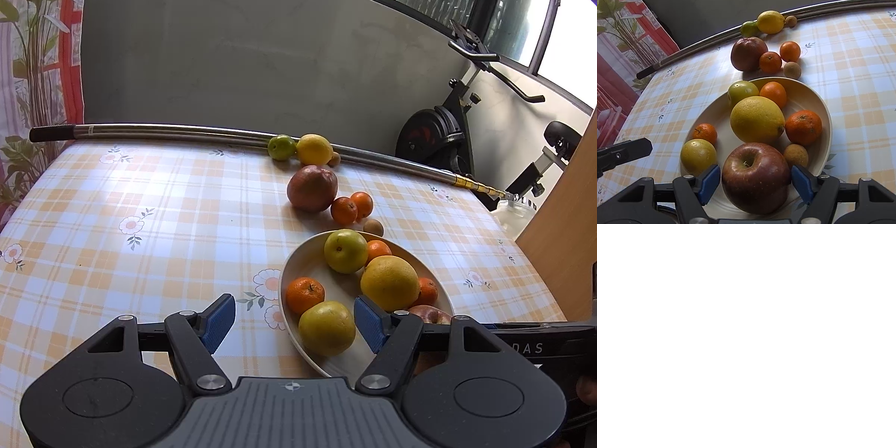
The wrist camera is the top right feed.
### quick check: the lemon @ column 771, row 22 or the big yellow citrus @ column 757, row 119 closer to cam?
Looks like the big yellow citrus.

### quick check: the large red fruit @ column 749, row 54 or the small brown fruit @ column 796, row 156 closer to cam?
Looks like the small brown fruit.

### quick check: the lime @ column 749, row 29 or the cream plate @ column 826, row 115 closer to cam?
Looks like the cream plate.

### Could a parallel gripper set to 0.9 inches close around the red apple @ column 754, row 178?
no

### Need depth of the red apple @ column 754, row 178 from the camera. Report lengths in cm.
About 11.2 centimetres from the camera.

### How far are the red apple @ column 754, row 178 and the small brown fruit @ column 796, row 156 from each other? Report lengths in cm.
Estimated: 8.0 centimetres.

